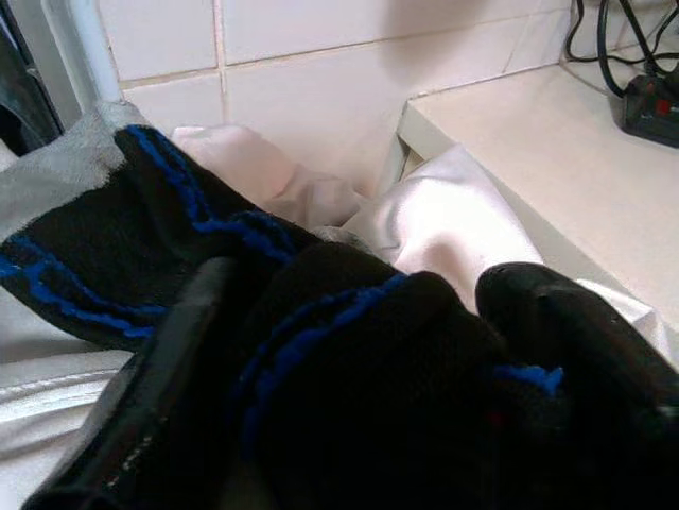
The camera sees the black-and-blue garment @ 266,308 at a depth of 7 centimetres.
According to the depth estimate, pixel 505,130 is 40 centimetres from the camera.
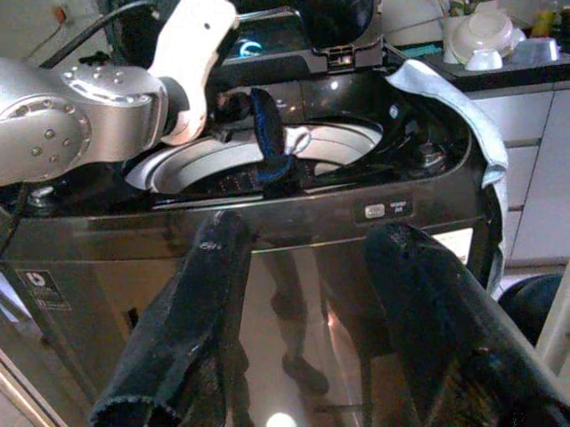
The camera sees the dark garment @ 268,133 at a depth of 35 centimetres.
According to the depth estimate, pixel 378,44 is 63 centimetres from the camera.
